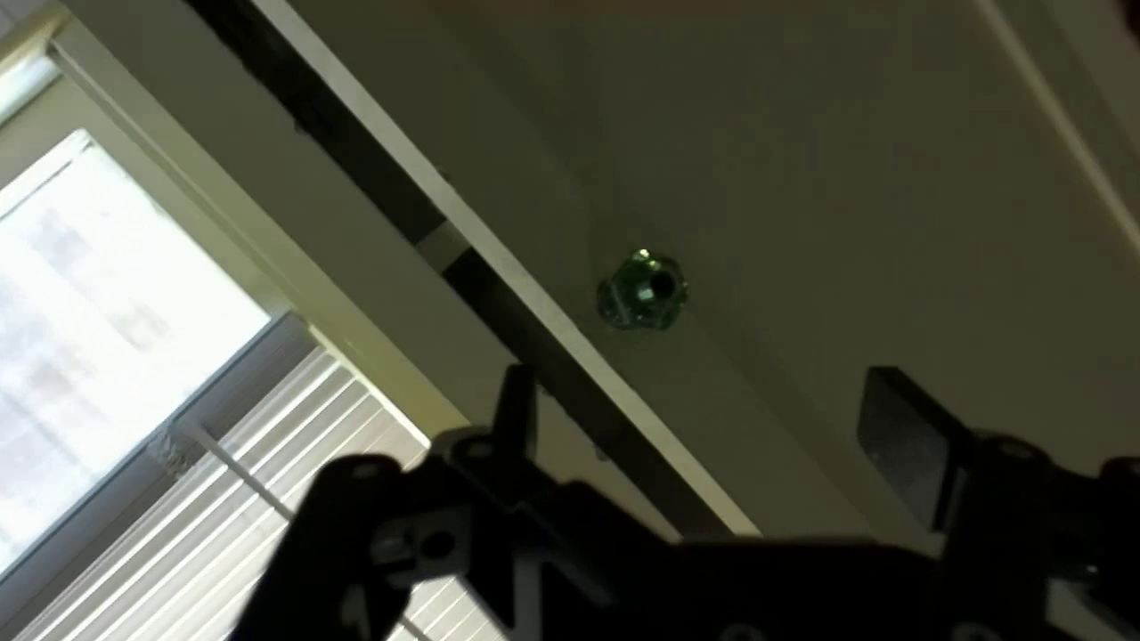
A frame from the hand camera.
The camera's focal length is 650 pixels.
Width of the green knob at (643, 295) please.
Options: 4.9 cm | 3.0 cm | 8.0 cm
3.0 cm
